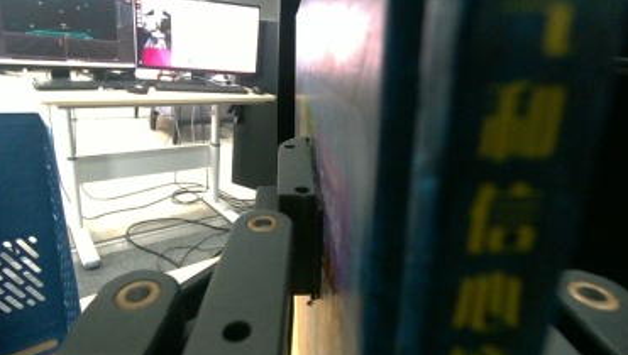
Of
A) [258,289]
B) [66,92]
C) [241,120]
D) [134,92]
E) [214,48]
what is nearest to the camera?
[258,289]

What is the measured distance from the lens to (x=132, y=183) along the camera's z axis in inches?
96.69

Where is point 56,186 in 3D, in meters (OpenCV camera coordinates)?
(-0.261, 0.009, 0.363)

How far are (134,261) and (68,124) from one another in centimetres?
68.9

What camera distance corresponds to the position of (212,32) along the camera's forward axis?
1.914 meters

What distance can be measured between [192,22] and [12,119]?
1.734 meters

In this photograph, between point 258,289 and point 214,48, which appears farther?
point 214,48

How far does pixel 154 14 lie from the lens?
1.798 m

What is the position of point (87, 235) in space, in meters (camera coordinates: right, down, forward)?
(-1.089, 0.281, 1.725)

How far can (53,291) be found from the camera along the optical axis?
415 millimetres

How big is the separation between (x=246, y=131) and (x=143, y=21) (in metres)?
0.785

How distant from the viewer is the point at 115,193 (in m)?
2.286

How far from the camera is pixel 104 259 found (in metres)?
1.654

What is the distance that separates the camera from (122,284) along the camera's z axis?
6.2 cm

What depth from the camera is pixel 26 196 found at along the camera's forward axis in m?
0.368

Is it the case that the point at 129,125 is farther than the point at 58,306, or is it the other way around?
the point at 129,125

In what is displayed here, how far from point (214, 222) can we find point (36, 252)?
1757mm
